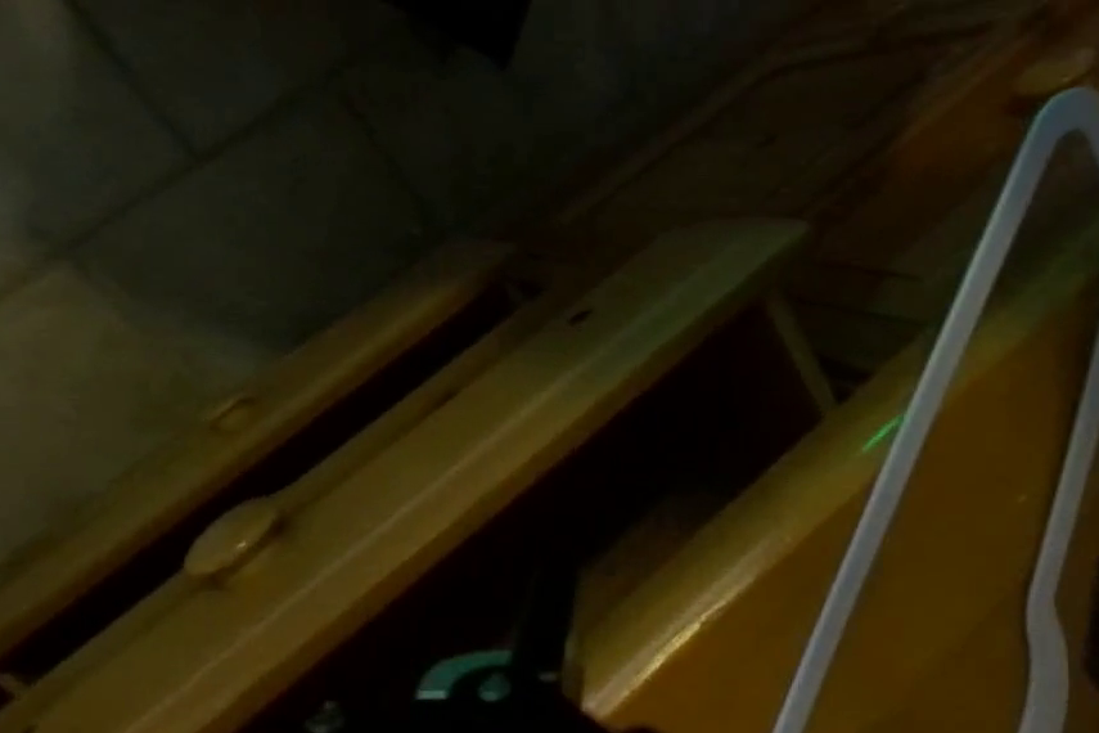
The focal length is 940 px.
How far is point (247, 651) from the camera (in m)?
0.34
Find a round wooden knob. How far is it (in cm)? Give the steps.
Pixel: (237, 535)
Edge pixels: (187, 574), (276, 505)
Span in pixels = sqrt((276 - 187)^2 + (574 - 505)^2) = 113 px
Physical span: about 4.5 cm
Depth = focal length * physical span / span in pixels = 940 * 4.5 / 113 = 37.4 cm
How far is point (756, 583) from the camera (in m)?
0.29
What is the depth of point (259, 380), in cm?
86.0
